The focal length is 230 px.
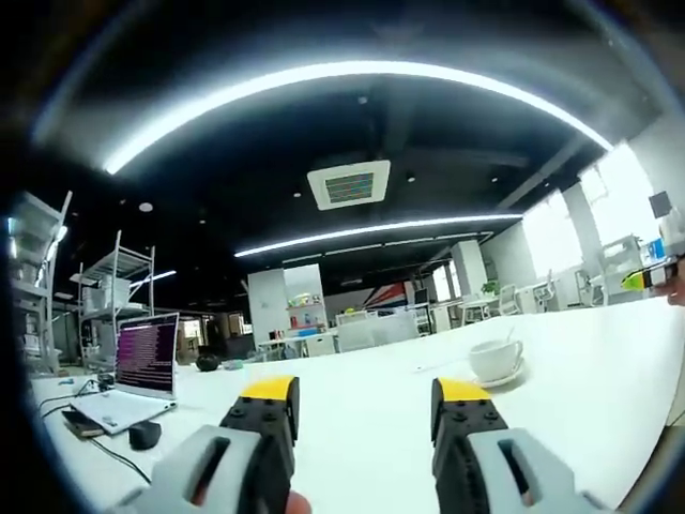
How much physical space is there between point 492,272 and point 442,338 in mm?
6092

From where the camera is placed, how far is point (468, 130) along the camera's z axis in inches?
79.65

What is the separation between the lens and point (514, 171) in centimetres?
286.5

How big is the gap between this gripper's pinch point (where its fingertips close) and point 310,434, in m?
0.274

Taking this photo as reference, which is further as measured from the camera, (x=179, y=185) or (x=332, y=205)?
(x=332, y=205)

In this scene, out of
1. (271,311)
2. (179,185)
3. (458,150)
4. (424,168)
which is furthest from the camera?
(271,311)

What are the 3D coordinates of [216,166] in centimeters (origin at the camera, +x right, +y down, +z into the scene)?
(-156.6, -122.2, 191.6)

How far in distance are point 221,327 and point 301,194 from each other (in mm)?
3955

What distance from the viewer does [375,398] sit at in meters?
0.426

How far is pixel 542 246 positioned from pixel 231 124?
6375 mm

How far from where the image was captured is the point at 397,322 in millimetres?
1330

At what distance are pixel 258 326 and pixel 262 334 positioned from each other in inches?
9.58

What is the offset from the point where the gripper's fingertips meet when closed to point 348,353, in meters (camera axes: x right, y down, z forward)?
(-0.049, 0.333, 0.969)

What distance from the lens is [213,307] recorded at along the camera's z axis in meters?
4.604

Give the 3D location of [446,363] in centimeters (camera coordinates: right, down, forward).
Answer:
(24.7, 24.1, 56.9)

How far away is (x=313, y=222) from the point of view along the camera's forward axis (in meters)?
3.700

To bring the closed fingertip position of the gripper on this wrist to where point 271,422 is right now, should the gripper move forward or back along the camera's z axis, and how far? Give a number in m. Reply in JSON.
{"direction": "back", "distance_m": 0.056}

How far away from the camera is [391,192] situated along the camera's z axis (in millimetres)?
3233

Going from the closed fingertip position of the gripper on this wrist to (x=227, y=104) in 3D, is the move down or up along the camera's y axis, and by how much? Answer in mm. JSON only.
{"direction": "up", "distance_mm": 1525}

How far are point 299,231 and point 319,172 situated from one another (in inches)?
72.91

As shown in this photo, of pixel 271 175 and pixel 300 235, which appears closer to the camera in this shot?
pixel 271 175

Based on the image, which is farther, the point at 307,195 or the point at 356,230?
the point at 356,230

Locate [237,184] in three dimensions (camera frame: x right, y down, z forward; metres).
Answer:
(-1.494, -1.138, 2.325)

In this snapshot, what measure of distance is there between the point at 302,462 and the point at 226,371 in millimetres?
925

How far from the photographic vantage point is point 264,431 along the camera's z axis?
0.206 ft

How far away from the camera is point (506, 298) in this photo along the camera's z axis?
3.424 metres

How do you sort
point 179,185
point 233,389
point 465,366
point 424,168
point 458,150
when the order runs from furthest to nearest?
point 424,168, point 458,150, point 179,185, point 233,389, point 465,366
